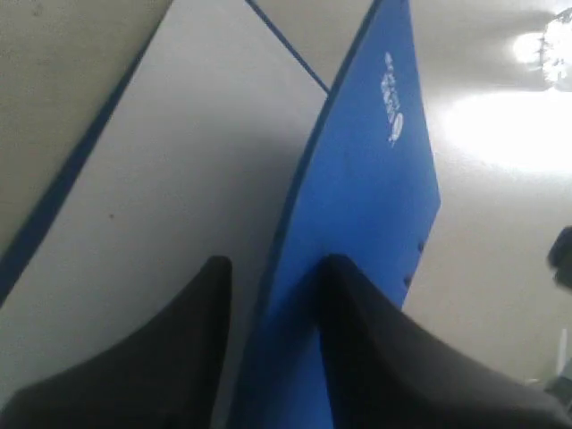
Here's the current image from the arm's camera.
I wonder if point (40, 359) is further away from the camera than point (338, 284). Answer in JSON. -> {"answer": true}
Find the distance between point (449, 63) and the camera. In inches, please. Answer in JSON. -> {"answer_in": 9.8}
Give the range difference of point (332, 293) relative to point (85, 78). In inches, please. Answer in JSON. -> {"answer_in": -1.1}
